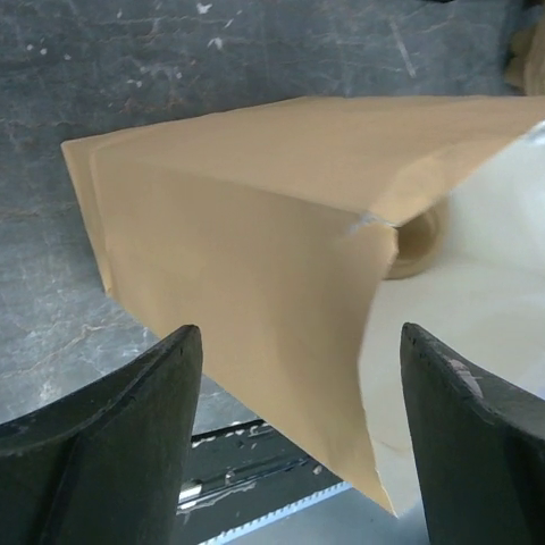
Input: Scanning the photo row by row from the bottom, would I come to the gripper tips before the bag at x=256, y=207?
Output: Yes.
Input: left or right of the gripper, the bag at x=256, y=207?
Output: Easy: left.
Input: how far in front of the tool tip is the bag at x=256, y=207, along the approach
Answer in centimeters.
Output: 4 centimeters forward.
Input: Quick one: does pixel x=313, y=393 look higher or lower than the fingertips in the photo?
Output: Pixel x=313, y=393 is lower in the photo.
